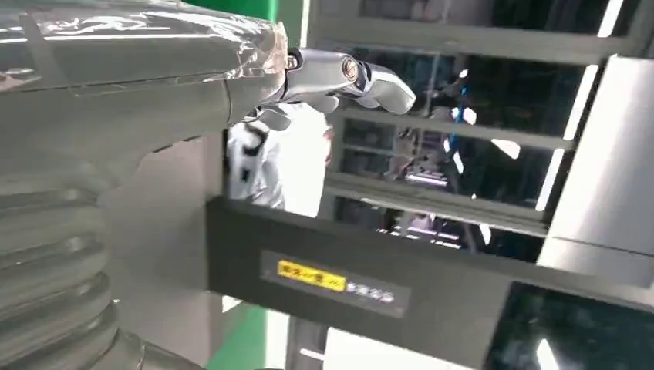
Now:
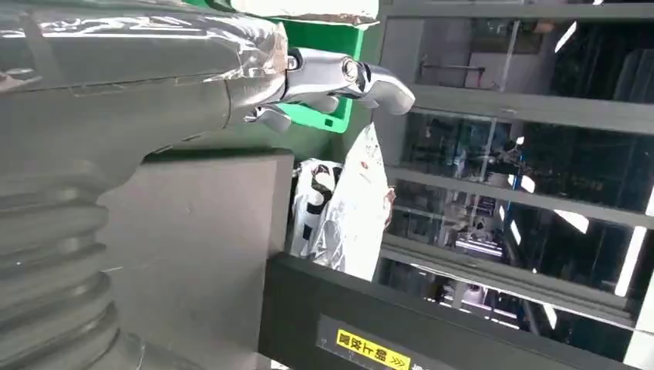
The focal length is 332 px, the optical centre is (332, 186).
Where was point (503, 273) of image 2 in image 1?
[446, 200]
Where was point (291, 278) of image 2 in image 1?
[231, 220]
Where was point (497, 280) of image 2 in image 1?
[439, 207]
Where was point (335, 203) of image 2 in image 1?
[270, 145]
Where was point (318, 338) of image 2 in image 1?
[261, 271]
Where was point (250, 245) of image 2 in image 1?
[185, 192]
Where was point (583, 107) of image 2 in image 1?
[517, 38]
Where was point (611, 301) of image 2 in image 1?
[532, 215]
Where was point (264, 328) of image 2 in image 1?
[211, 268]
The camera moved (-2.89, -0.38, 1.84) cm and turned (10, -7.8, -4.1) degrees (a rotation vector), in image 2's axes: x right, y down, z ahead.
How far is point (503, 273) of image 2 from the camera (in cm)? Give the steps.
Same point in image 1: (446, 200)
Lens distortion: small
Corrected for the turn = (446, 200) rotated by (-10, 7.8, 4.1) degrees = (500, 272)
Parallax in x = 500 - 503 = -3 px, too small to triangulate
Depth by eye ≈ 207.9 cm
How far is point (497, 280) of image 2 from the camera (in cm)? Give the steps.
Same point in image 1: (439, 207)
Lens distortion: small
Corrected for the turn = (439, 207) rotated by (-10, 7.8, 4.1) degrees = (492, 280)
Parallax in x = 492 - 497 = -5 px, too small to triangulate
Depth by eye ≈ 205.9 cm
